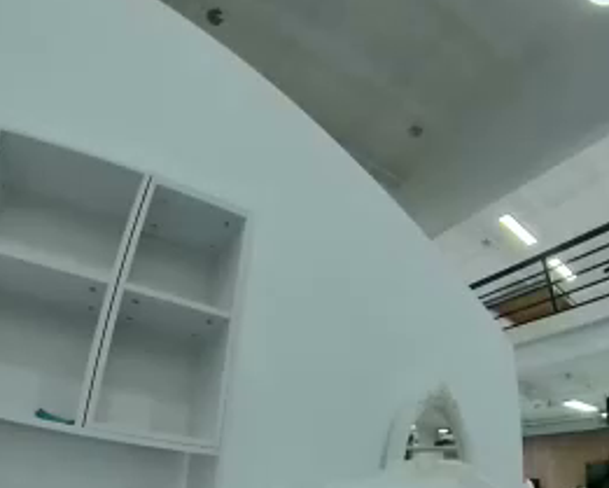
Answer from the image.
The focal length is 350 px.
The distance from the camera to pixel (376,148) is 15.7 ft.
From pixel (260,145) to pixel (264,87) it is 1.6 ft.
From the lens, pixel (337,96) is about 14.0 ft away.
